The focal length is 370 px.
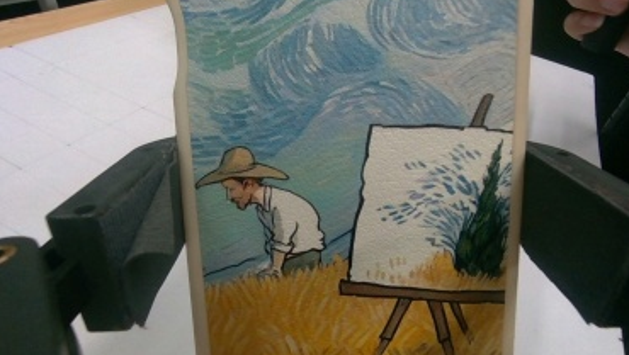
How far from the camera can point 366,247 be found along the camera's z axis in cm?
8.2

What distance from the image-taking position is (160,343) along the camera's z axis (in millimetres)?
161

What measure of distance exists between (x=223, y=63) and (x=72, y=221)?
0.041m

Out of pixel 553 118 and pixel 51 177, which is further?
pixel 553 118

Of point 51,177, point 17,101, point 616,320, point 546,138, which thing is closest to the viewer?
point 616,320

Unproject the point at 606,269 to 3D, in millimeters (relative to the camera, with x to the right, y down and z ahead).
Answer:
(55, 17, 65)

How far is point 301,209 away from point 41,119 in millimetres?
266

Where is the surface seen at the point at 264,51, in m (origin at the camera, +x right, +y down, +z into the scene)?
(-0.010, -0.027, 0.078)

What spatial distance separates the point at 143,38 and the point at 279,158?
36.6cm

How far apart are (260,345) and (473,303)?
5.1 cm

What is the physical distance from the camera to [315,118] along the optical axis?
80 mm

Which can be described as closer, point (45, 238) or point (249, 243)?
point (249, 243)

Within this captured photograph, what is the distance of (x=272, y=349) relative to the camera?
85 mm

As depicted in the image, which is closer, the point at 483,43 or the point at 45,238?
the point at 483,43

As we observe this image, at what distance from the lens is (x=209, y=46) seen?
79mm

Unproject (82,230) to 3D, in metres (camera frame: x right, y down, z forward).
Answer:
(-0.039, 0.009, 0.063)

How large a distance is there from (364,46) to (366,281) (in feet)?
0.170

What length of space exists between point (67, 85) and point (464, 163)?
0.324 meters

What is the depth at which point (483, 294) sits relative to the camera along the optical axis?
83 mm

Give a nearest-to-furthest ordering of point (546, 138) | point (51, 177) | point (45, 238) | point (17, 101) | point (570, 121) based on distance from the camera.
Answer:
point (45, 238)
point (51, 177)
point (17, 101)
point (546, 138)
point (570, 121)

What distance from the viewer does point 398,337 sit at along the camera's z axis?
3.30 inches

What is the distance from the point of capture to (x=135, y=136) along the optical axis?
0.861 feet

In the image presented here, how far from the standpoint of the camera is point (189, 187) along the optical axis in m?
0.083
